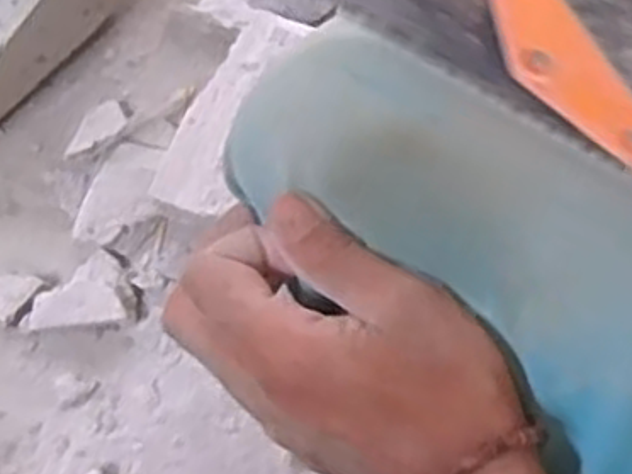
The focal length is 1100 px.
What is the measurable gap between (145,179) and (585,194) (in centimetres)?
42.9

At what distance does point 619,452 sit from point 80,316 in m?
0.421

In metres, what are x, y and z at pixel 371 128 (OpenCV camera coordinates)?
(0.019, -0.038, 0.384)

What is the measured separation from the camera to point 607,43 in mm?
338

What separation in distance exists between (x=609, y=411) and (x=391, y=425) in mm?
79

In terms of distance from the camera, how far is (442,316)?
14.51 inches

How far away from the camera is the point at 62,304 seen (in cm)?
72.2

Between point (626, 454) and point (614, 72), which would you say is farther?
point (626, 454)

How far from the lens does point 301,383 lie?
36.6cm

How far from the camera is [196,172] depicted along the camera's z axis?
0.718 m

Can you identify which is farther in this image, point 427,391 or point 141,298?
point 141,298

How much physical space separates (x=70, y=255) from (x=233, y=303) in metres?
0.395

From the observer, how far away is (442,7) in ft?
1.236

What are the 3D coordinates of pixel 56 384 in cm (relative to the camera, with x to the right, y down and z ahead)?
(-16.3, 9.3, 71.7)

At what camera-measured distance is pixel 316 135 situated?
1.283 ft

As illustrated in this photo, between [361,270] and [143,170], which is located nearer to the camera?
[361,270]

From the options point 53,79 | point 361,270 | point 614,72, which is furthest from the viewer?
point 53,79

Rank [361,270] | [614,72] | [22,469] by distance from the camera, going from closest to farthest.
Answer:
[614,72]
[361,270]
[22,469]

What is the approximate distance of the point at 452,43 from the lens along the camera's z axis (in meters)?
0.383

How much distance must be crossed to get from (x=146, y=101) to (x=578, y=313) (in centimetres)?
46.9

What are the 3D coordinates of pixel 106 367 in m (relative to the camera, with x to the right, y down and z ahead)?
(-0.133, 0.083, 0.722)

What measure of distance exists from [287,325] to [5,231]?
0.428 metres

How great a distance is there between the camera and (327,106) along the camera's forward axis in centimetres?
38.7
